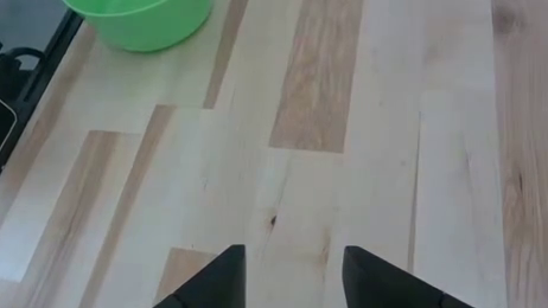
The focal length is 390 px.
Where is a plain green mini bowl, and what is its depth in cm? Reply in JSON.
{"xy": [144, 12], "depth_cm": 25.7}
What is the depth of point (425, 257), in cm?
20.2
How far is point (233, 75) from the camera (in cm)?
27.8
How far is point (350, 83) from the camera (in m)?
0.259
